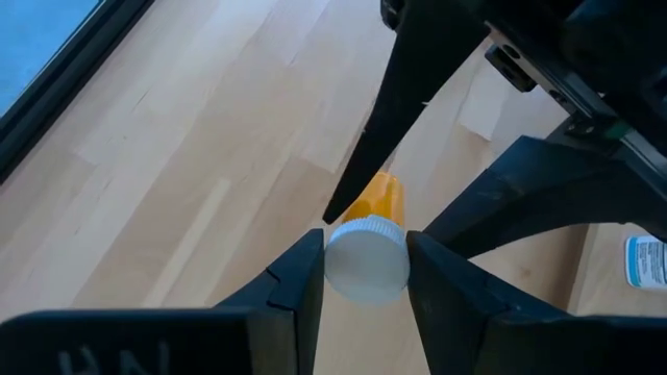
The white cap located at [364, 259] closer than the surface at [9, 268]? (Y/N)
Y
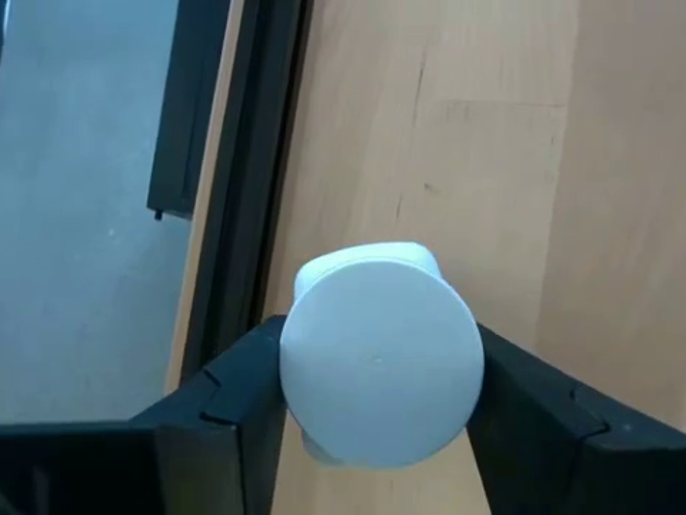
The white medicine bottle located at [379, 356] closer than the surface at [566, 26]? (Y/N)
Y
